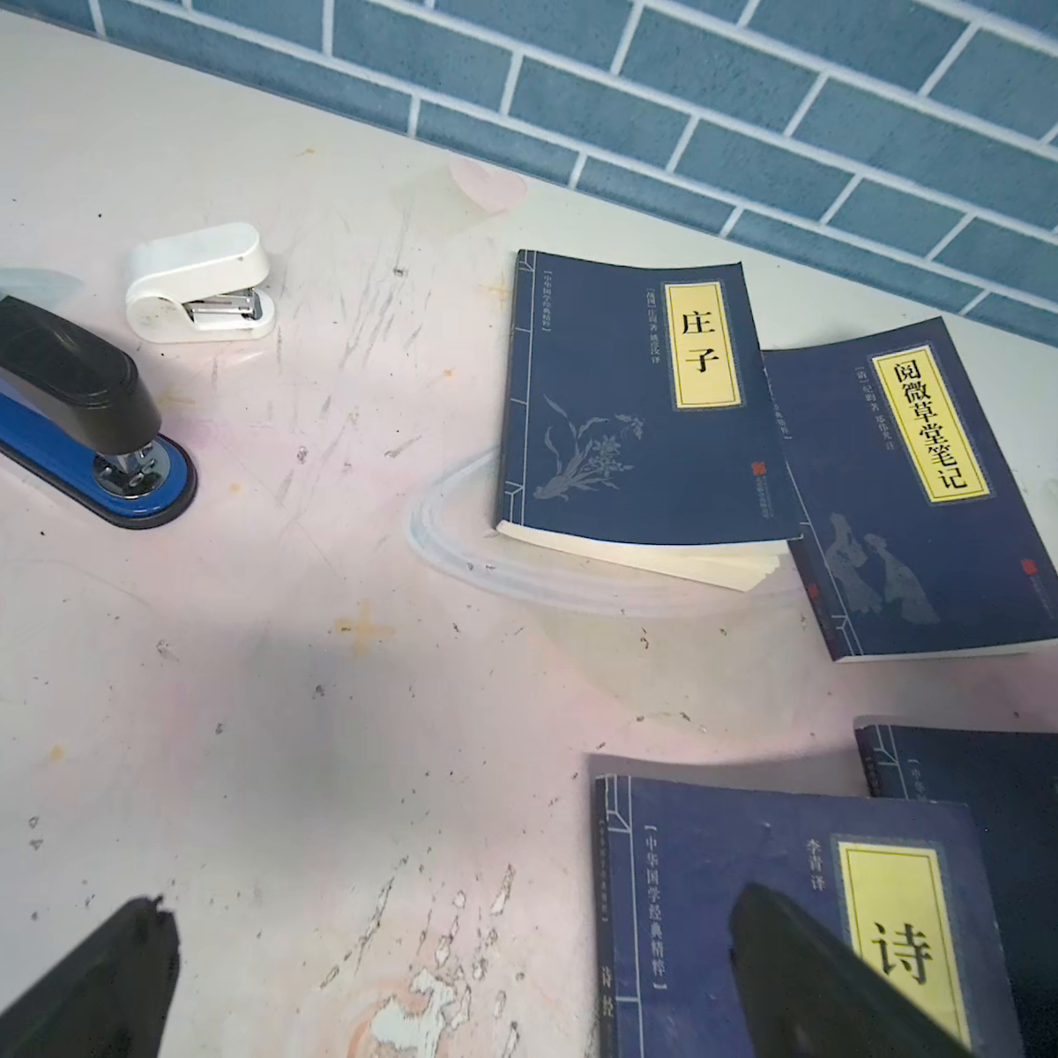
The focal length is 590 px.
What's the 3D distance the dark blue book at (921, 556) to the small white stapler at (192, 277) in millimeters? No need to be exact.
374 mm
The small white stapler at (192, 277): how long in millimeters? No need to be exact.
59 mm
